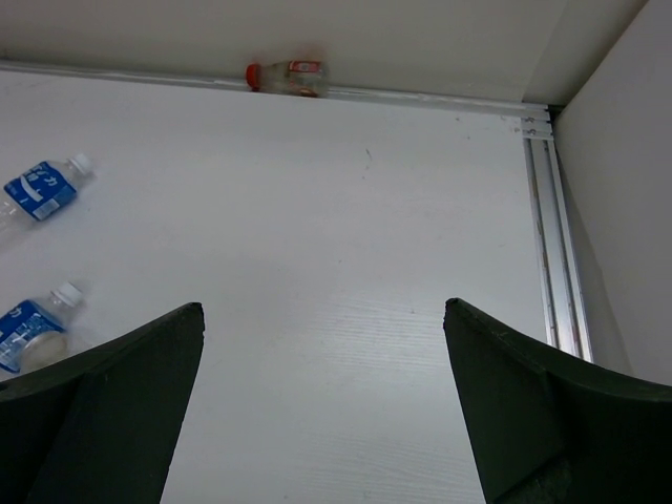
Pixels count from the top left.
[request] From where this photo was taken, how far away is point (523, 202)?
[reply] 25.2 in
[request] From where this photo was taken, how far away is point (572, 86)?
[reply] 28.6 in
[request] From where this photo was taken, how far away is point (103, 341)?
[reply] 20.9 in
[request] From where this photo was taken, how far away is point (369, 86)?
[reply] 30.7 in
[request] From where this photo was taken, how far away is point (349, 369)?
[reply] 20.4 in
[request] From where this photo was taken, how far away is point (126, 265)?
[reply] 22.9 in
